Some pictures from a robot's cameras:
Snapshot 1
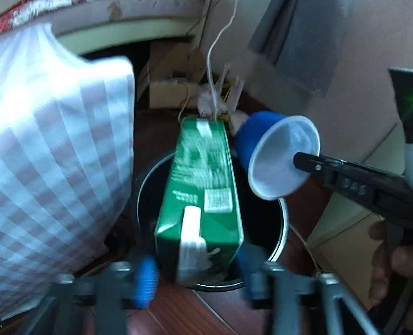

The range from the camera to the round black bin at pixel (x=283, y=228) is 26.7 centimeters.
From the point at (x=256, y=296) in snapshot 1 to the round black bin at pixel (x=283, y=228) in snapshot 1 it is 23.4 centimeters.
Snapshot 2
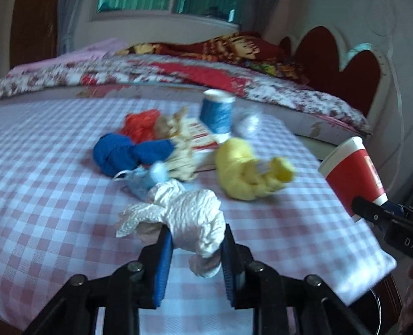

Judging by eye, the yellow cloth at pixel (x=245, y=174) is 21.7 centimeters from the camera.
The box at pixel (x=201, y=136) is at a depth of 29.0 centimeters.
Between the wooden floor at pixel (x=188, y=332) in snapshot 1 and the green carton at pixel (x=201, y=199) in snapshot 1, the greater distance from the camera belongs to the wooden floor.
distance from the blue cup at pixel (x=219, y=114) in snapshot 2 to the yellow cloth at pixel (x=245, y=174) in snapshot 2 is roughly 14.9 centimeters
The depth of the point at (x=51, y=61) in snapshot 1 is 10.0 centimeters.
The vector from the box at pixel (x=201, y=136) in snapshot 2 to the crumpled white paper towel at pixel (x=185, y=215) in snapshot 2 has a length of 19.3 centimeters.
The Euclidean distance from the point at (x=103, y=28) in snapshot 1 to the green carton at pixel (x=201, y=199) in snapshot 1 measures 72.7 centimeters.
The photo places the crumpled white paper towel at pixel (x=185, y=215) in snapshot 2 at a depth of 11.2 centimeters.
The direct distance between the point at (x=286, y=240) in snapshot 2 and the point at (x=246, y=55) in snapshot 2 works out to 141.3 centimeters.
